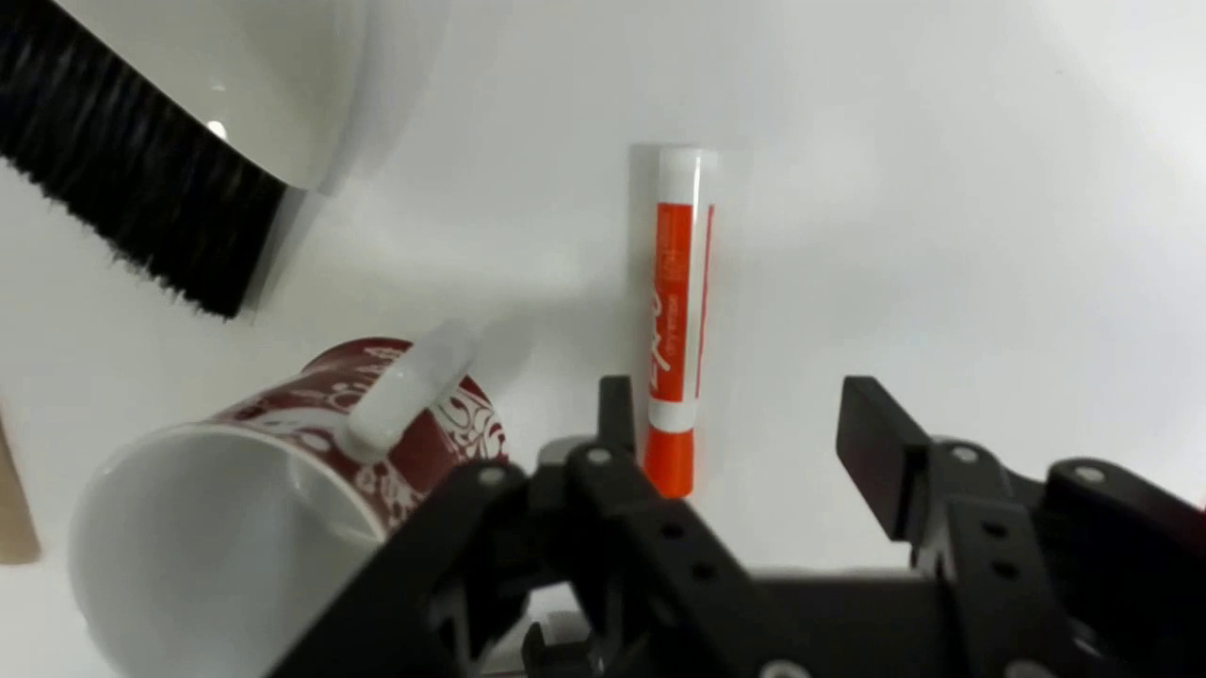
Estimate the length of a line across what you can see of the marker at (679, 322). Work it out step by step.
Actual size: about 1.7 cm
Edges: (653, 321), (704, 324)
Size in the image = sqrt((704 - 653)^2 + (324 - 321)^2) = 51 px
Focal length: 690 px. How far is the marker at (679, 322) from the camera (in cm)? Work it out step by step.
Depth = focal length * actual size / size in the image = 690 * 1.7 / 51 = 23.0 cm
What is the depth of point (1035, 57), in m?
0.20
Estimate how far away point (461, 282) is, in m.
0.24
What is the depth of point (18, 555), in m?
0.29
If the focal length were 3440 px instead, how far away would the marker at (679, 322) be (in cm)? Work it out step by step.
Depth = focal length * actual size / size in the image = 3440 * 1.7 / 51 = 114.7 cm
